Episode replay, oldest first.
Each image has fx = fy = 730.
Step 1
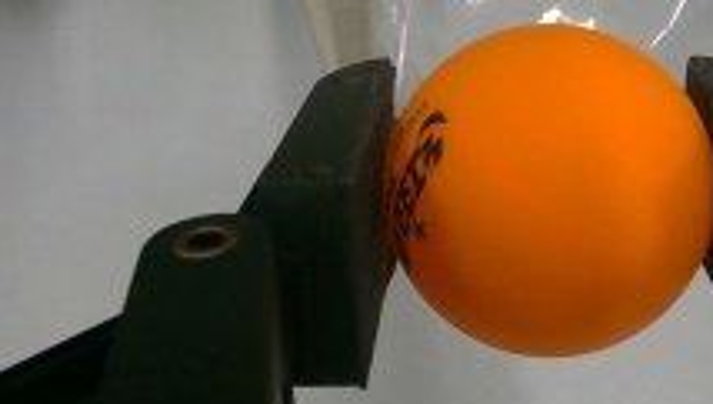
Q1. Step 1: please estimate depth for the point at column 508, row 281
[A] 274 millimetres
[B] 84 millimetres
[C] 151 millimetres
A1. [B]

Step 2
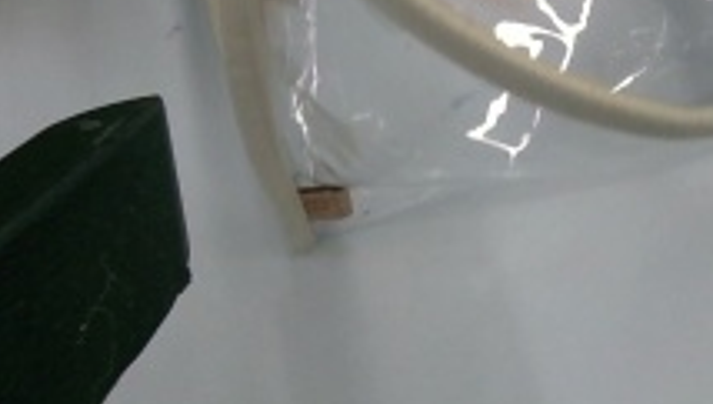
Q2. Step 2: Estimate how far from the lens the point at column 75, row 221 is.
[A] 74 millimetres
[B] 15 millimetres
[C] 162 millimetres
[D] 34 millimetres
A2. [A]

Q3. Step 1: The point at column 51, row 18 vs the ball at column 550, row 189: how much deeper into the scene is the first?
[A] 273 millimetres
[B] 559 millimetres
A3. [A]

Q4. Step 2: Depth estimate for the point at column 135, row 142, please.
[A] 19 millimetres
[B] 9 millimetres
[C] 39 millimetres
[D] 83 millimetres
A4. [D]

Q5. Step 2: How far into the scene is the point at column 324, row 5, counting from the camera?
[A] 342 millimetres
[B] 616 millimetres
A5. [A]

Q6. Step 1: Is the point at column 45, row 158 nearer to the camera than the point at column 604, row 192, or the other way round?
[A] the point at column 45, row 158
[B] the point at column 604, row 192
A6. [B]

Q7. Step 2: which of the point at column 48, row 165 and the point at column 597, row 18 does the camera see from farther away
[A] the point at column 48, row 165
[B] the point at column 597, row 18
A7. [B]

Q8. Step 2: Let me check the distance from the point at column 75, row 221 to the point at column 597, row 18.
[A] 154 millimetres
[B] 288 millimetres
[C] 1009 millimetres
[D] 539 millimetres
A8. [B]

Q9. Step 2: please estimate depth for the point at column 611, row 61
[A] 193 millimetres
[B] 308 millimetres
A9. [B]

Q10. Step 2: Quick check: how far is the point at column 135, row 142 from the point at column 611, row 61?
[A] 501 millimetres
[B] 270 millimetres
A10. [B]

